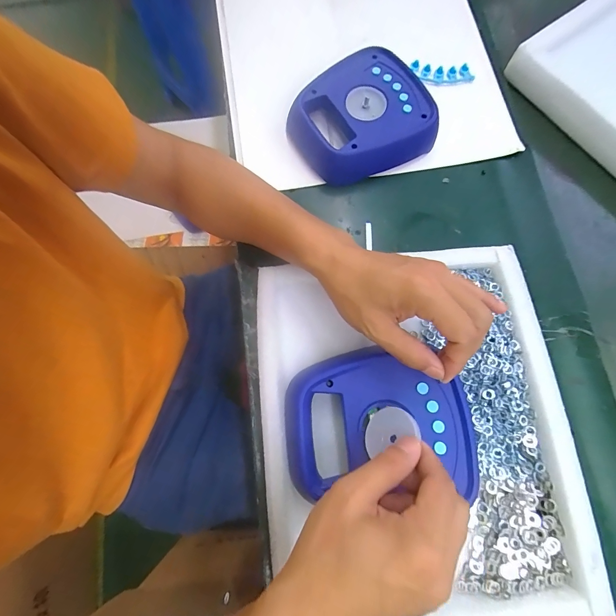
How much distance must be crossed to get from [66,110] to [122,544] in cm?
122.7

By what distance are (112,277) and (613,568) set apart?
59.0cm

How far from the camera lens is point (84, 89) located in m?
0.267

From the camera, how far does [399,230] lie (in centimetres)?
41.7

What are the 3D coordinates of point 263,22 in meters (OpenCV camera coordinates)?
(-0.098, -0.623, 0.682)

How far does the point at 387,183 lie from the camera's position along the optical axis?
428mm

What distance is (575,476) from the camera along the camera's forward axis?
0.296 meters

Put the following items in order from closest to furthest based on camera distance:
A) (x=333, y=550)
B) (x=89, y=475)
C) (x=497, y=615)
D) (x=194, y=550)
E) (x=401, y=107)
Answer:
(x=333, y=550), (x=497, y=615), (x=89, y=475), (x=401, y=107), (x=194, y=550)

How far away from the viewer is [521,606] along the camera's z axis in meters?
0.276

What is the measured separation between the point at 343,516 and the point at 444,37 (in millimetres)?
738

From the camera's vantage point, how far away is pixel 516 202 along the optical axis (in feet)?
1.379

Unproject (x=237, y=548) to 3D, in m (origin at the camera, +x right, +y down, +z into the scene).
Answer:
(-0.174, 0.593, 0.772)

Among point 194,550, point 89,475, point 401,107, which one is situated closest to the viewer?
point 89,475

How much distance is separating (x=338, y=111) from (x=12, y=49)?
318 mm

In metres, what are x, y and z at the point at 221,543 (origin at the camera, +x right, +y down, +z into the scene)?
(-0.225, 0.609, 0.809)

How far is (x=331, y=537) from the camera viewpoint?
204 millimetres

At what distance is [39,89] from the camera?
0.760ft

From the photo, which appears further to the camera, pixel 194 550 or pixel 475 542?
pixel 194 550

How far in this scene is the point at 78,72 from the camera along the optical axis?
10.66 inches

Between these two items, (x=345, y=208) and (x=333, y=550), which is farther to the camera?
(x=345, y=208)

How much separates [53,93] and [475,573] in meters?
0.547

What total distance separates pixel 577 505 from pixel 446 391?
0.158m

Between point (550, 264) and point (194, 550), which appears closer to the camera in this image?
point (550, 264)
